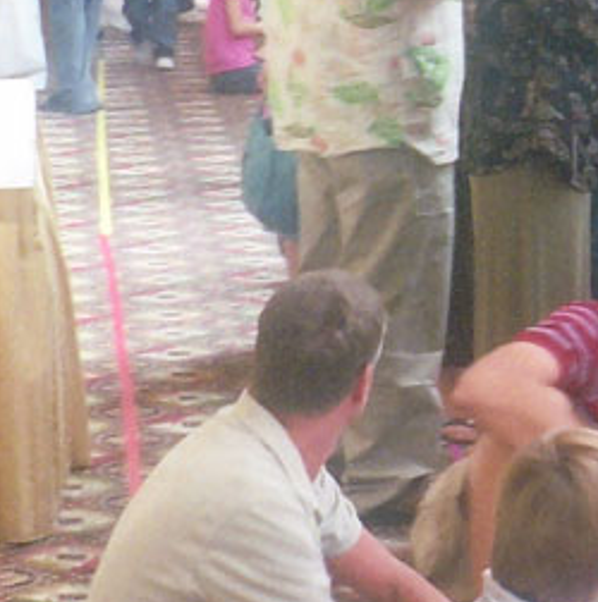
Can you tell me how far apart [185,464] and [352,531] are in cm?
34

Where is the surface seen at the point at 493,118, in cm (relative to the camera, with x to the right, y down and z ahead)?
(41, -38, 544)

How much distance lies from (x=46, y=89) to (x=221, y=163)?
1470 millimetres

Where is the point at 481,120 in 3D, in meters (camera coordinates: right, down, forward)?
(0.38, -0.38, 5.47)

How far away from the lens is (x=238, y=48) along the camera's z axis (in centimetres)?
924

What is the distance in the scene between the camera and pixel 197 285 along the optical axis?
779cm

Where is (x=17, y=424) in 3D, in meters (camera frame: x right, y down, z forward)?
(-0.56, 0.25, 5.26)

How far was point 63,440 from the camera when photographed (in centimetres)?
565

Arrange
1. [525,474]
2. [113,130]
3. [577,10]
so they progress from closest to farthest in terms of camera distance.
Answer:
[525,474] < [577,10] < [113,130]

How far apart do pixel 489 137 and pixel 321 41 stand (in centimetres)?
40

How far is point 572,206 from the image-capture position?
549 centimetres

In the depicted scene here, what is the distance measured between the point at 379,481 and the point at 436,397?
218 mm

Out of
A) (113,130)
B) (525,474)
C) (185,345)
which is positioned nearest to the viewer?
(525,474)

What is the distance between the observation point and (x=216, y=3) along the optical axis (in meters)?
8.66

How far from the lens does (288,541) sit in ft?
11.5

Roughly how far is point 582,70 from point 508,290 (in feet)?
1.62

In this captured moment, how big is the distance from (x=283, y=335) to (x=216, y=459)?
194mm

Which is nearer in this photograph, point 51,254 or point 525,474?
point 525,474

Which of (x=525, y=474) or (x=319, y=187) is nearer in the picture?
(x=525, y=474)

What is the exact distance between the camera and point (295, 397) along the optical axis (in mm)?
3576

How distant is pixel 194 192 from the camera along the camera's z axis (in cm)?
930

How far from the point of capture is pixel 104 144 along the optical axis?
10142mm
